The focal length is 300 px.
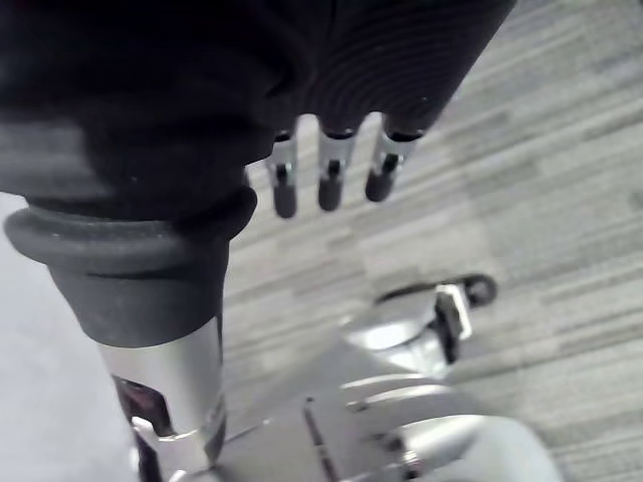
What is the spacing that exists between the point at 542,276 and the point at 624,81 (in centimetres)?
34.7

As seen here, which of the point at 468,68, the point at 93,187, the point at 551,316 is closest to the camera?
the point at 93,187

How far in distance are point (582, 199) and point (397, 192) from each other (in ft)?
0.949

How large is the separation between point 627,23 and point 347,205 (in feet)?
1.838

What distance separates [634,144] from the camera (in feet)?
1.544

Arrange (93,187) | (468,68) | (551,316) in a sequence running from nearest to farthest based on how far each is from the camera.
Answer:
(93,187), (468,68), (551,316)

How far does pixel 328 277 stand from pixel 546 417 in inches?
16.37

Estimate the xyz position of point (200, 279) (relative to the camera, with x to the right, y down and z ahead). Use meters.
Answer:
(-0.023, 0.005, 0.061)

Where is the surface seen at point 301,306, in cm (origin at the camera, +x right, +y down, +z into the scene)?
(-2.1, 10.6, 60.1)

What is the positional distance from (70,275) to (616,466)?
70.7 centimetres

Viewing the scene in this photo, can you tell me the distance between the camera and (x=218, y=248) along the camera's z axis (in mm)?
61

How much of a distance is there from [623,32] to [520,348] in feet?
1.831

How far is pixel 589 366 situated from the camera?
466 millimetres

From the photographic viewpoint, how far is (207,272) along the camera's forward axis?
0.202 ft

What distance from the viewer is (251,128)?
0.176 ft

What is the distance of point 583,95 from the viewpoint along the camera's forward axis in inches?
19.58

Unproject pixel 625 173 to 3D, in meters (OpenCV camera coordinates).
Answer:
(0.494, -0.127, 0.471)

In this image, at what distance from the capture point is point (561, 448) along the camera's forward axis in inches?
18.34

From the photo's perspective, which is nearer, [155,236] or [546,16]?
[155,236]

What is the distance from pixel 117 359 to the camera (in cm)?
6.5

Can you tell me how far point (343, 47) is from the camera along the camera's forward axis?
0.061 metres

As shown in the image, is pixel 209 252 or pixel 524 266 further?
pixel 524 266
